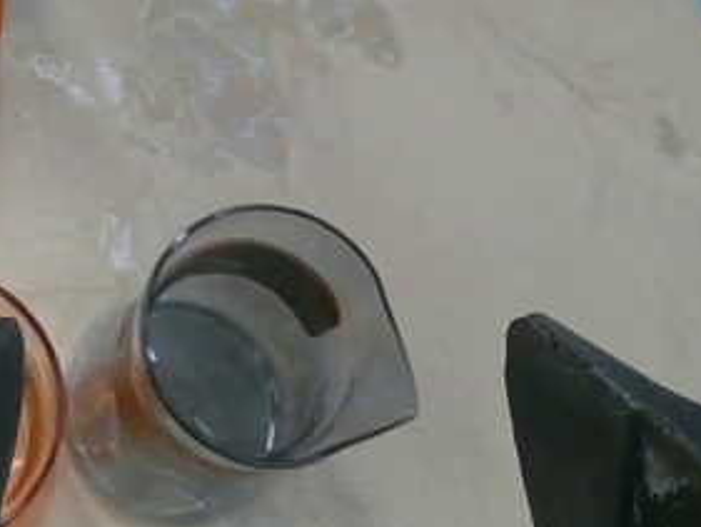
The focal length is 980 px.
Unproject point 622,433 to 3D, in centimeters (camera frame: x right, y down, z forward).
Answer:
(2.8, 1.7, 10.4)

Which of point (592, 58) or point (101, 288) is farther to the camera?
point (592, 58)

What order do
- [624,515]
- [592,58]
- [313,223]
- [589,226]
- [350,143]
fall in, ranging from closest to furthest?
[624,515] → [313,223] → [350,143] → [589,226] → [592,58]

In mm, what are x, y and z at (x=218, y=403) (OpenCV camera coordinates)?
(-52, 54, 381)

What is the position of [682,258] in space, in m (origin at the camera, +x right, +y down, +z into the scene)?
(0.161, -0.003, 0.491)

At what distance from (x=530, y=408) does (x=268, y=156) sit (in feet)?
0.972

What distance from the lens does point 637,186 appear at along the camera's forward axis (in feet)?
1.618

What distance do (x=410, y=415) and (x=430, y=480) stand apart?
5.57 inches

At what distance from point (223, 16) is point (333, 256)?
193mm

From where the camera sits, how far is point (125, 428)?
0.298m

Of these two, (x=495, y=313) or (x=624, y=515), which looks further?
(x=495, y=313)

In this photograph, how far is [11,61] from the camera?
392 millimetres

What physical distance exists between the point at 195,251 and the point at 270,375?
0.388 ft

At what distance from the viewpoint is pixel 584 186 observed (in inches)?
18.95

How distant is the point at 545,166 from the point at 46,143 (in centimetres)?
23.3

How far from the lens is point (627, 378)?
11.7cm

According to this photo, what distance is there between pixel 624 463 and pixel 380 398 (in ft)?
0.577

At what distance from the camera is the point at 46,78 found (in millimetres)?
396

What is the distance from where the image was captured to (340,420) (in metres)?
0.274

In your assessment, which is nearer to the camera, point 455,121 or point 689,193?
point 455,121

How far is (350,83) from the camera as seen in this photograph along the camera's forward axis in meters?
0.449

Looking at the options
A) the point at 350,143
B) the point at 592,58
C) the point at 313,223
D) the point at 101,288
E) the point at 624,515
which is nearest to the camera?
the point at 624,515

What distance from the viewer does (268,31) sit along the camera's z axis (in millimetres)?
442
